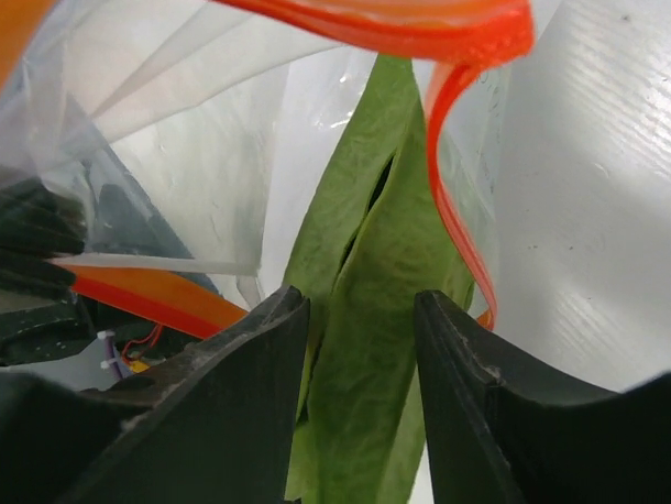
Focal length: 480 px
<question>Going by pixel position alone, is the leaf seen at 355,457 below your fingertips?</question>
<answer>yes</answer>
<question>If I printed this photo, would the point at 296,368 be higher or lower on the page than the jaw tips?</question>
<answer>lower</answer>
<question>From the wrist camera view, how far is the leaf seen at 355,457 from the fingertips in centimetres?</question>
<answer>4.6cm</answer>
